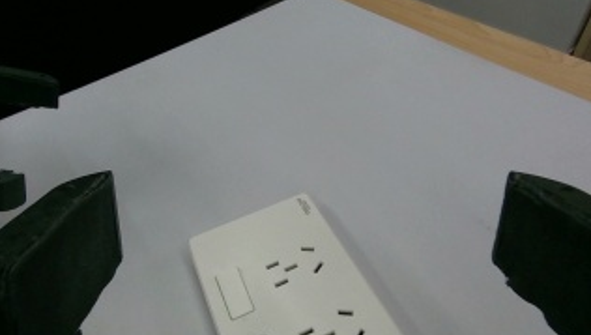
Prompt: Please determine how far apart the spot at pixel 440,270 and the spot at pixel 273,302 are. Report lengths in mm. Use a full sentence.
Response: Between the spot at pixel 440,270 and the spot at pixel 273,302, the distance is 108 mm.

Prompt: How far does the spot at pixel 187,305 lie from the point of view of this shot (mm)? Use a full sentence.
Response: The distance between the lens and the spot at pixel 187,305 is 250 mm.

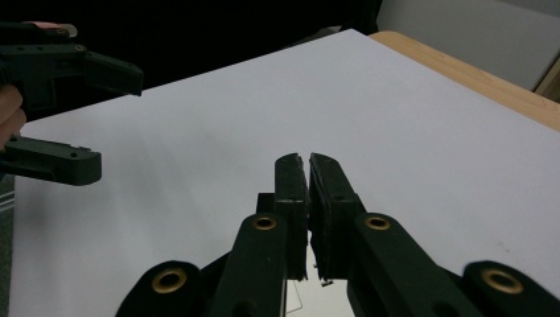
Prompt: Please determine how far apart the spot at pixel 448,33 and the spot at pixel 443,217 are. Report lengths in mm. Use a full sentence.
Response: Between the spot at pixel 448,33 and the spot at pixel 443,217, the distance is 1402 mm.

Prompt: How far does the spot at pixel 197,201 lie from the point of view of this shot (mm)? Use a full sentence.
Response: The distance between the lens and the spot at pixel 197,201 is 254 mm.

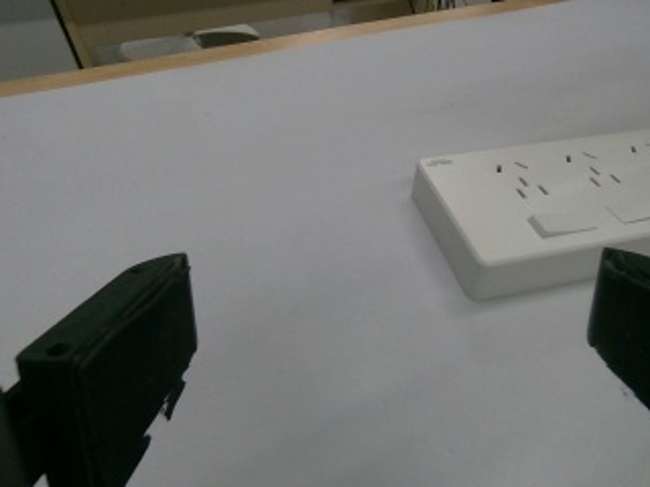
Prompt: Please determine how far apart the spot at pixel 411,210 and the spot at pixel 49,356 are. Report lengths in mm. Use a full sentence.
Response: Between the spot at pixel 411,210 and the spot at pixel 49,356, the distance is 213 mm.

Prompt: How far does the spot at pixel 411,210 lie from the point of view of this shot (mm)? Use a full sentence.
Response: The distance between the lens and the spot at pixel 411,210 is 253 mm.

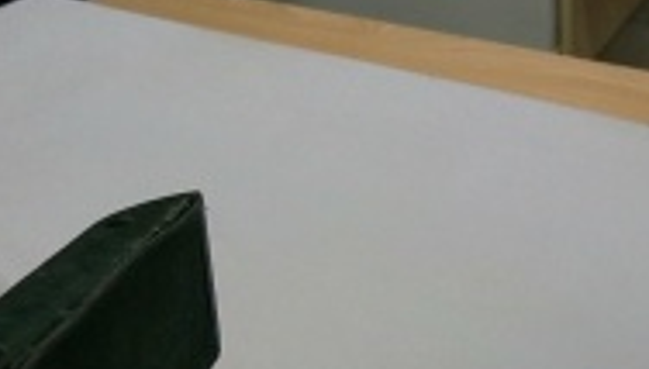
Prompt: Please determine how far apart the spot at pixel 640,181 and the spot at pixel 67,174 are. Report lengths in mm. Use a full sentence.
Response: Between the spot at pixel 640,181 and the spot at pixel 67,174, the distance is 312 mm.

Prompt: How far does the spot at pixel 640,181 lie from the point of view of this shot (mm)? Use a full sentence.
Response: The distance between the lens and the spot at pixel 640,181 is 354 mm.

